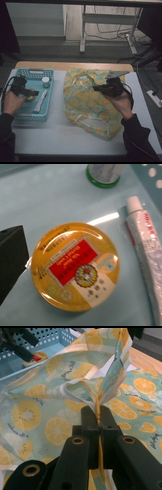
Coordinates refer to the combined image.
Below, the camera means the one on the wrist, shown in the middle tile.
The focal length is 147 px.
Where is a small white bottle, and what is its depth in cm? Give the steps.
Pixel: (104, 173)
Edges: (87, 176), (119, 176)
Apparent size = 119 − 87 = 32 px
Physical size ≈ 3.4 cm
Depth = focal length × physical size ÷ apparent size = 147 × 3.4 ÷ 32 = 15.6 cm
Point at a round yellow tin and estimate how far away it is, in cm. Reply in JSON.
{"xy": [75, 266], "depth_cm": 11.5}
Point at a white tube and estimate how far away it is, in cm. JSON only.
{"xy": [152, 262], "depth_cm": 13.0}
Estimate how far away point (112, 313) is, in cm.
13.2
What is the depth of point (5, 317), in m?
0.120
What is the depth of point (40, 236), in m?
0.139
